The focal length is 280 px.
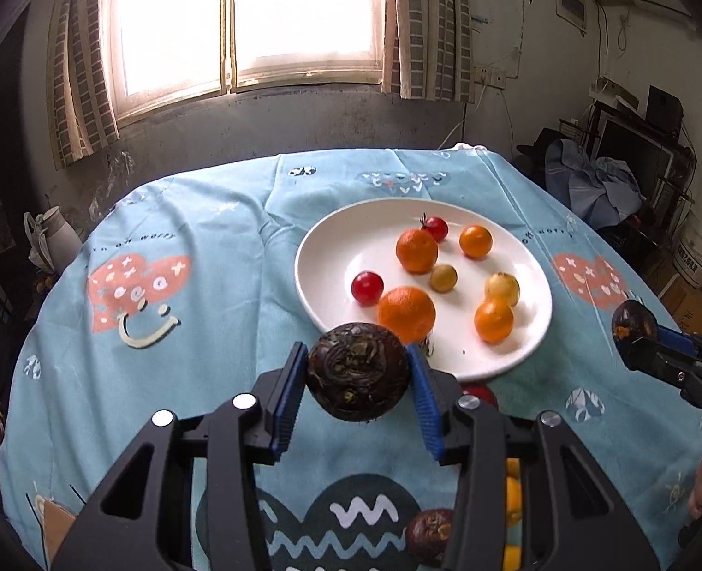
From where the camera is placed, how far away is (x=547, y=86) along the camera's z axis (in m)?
0.858

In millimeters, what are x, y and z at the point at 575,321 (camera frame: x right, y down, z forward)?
(242, 41, 234)

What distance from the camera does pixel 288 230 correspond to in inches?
12.78

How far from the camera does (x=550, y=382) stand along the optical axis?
0.635 feet

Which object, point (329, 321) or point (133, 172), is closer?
point (329, 321)

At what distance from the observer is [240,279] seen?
0.281 m

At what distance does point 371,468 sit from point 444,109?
1.192 meters

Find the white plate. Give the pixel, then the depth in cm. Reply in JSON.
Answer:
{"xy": [310, 279], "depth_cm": 25.9}

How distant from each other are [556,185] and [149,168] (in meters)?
1.591

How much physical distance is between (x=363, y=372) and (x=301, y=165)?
1.642ft

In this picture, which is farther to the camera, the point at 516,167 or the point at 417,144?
the point at 516,167

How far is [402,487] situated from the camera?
150 mm

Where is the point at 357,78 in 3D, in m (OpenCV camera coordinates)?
(0.021, -0.736, 0.818)

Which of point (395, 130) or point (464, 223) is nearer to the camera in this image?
point (464, 223)

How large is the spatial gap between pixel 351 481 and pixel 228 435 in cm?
13.1

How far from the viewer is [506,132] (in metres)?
1.026

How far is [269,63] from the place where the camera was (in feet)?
2.428

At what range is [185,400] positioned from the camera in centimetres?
18.3
